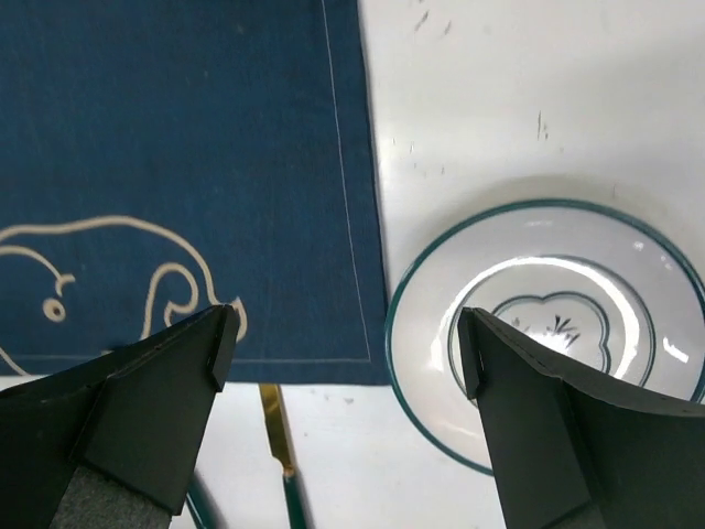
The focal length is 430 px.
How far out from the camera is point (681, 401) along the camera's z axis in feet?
0.236

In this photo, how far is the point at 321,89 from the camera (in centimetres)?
25.0

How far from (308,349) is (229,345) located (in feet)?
0.471

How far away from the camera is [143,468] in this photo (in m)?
0.094

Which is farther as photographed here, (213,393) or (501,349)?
(213,393)

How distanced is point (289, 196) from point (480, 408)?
0.597 feet

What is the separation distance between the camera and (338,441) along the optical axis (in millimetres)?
314

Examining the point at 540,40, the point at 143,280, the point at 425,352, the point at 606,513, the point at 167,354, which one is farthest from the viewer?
the point at 143,280

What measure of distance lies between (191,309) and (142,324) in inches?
1.80

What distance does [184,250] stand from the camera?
0.294m

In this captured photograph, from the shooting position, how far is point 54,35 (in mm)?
272

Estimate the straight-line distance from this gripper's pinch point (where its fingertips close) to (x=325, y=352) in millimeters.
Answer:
152

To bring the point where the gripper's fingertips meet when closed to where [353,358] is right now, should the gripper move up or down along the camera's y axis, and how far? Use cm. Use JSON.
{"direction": "down", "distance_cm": 4.6}

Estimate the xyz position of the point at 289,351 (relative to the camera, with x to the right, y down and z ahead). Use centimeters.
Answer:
(-5.1, 6.2, 29.9)

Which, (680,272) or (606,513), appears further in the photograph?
(680,272)

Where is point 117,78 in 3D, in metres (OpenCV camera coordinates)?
(-0.156, -0.116, 0.271)

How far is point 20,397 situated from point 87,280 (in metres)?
0.284

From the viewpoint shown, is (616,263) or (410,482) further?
(410,482)

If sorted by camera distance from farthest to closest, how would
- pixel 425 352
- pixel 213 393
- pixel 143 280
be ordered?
1. pixel 143 280
2. pixel 425 352
3. pixel 213 393

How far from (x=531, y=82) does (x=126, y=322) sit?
315mm

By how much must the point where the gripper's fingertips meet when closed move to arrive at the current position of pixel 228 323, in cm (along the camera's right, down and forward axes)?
(-4.2, 0.3, 0.4)

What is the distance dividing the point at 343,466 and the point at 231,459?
0.090 m

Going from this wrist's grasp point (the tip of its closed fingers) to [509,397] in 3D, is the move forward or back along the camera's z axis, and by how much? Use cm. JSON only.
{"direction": "back", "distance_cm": 4.3}

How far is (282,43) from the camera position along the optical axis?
247mm

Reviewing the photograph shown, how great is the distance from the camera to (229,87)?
0.852 ft

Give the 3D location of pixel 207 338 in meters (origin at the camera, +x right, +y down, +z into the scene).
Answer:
(-0.047, 0.024, 0.132)

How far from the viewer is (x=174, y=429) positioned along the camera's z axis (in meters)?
0.109
